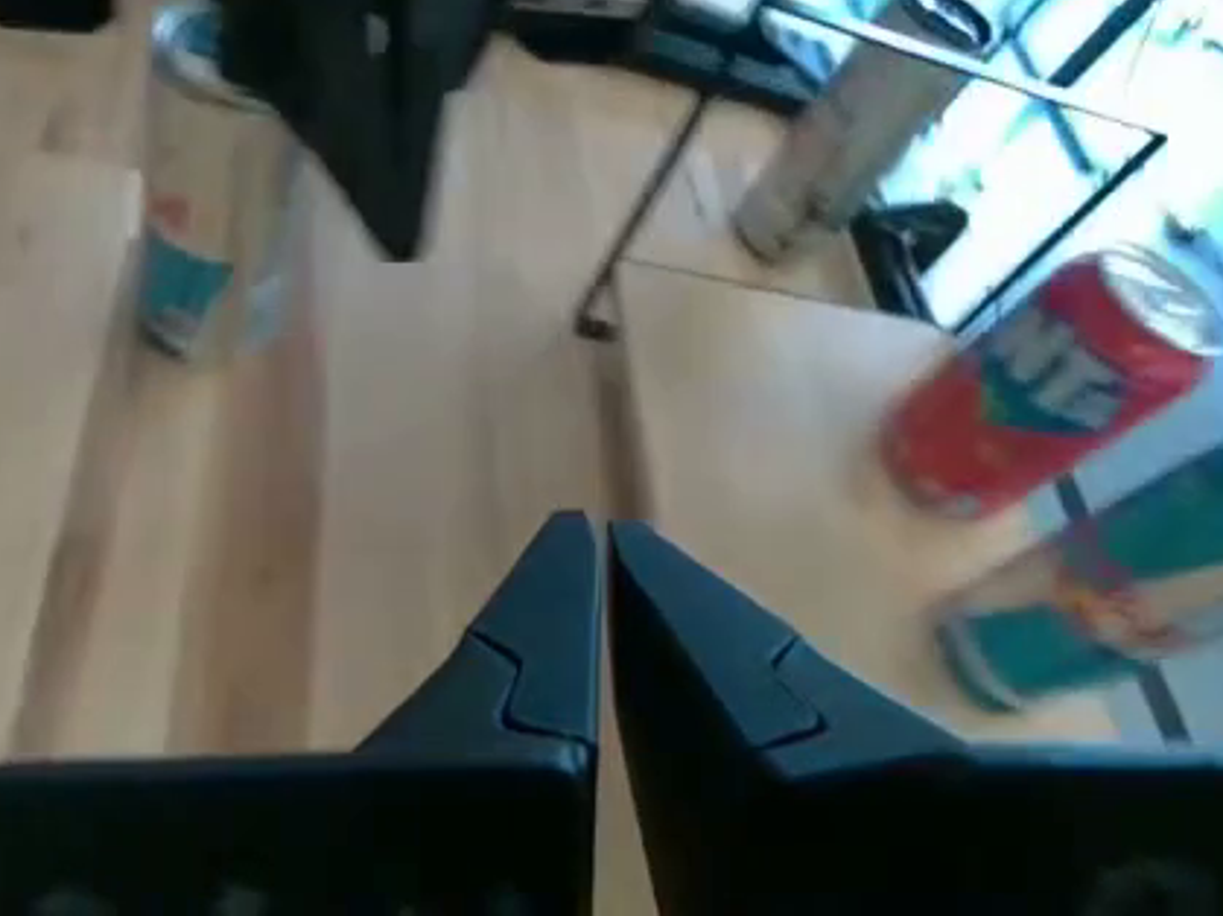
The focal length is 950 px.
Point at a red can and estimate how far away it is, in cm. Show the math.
Position in the image: (1107, 342)
Endpoints: (1007, 319), (1093, 451)
Size in the image = √((1093 − 1007)² + (451 − 319)²) = 158 px
True size ≈ 5.9 cm
Depth = focal length × true size / size in the image = 950 × 5.9 / 158 = 35.5 cm
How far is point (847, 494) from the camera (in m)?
0.40
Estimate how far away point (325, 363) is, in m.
0.39
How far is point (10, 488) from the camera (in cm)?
31.7
